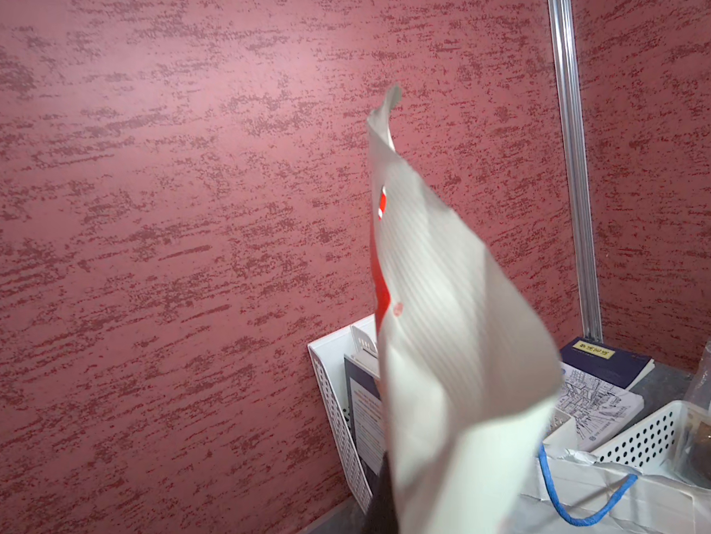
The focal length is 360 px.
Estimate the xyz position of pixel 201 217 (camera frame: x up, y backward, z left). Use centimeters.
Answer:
(6.5, -54.7, 21.0)

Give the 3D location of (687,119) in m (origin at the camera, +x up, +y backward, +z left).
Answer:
(0.259, -0.597, -0.622)

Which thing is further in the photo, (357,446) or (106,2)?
(357,446)

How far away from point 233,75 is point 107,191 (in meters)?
0.214

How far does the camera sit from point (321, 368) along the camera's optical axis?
594 mm

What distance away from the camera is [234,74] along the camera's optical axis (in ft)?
1.762

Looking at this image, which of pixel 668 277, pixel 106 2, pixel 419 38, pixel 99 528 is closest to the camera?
pixel 106 2

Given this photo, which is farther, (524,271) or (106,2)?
(524,271)

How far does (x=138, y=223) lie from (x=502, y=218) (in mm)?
648

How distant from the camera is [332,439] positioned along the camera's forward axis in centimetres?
67.4

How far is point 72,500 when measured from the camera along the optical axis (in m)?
0.539

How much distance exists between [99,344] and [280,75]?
0.419 m

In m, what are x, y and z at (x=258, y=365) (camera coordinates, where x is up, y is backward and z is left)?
(-0.144, -0.607, 0.147)

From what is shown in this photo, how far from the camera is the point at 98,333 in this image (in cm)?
52.4

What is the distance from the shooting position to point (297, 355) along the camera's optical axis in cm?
62.9

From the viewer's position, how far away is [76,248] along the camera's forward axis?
503mm

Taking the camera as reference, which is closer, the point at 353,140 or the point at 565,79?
the point at 353,140

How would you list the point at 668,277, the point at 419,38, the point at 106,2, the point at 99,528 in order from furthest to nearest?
the point at 668,277
the point at 419,38
the point at 99,528
the point at 106,2

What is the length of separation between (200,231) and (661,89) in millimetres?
851

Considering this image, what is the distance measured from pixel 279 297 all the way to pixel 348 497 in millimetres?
370

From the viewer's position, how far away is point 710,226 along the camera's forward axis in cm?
61.3

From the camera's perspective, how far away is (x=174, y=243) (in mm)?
540

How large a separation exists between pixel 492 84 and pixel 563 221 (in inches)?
14.46
